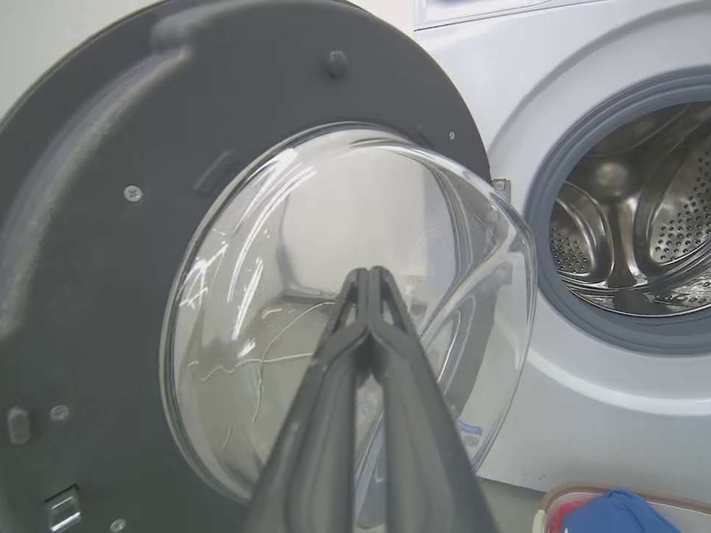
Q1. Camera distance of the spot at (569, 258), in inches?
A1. 31.2 inches.

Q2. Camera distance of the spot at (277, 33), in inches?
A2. 7.8 inches.

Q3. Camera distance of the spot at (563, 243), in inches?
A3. 31.0 inches.

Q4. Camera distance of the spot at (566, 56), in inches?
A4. 14.5 inches.

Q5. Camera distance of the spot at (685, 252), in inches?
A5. 27.6 inches.

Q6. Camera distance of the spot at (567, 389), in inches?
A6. 19.8 inches.

